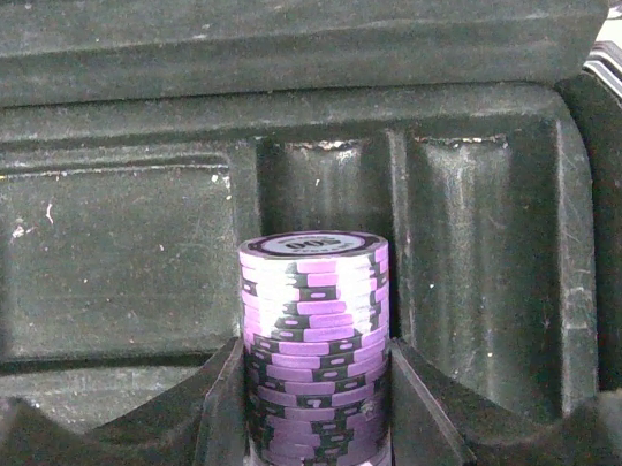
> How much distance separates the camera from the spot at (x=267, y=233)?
158mm
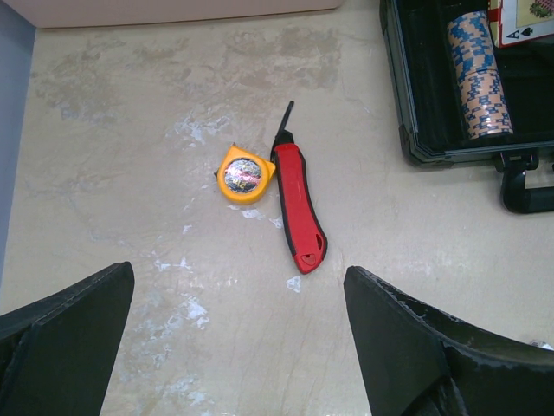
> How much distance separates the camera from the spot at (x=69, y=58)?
462mm
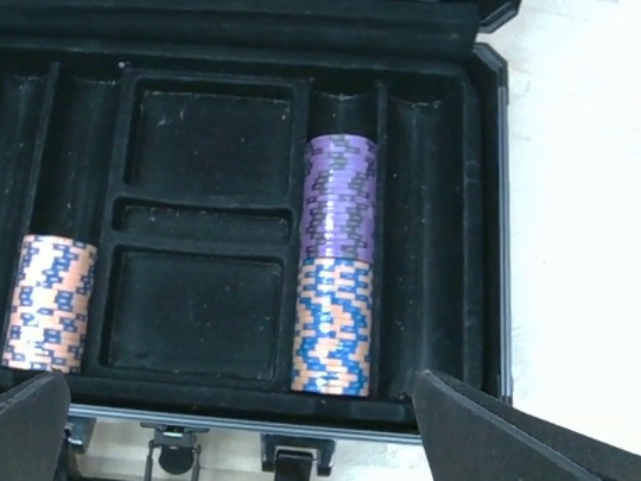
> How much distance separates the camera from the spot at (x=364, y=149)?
329mm
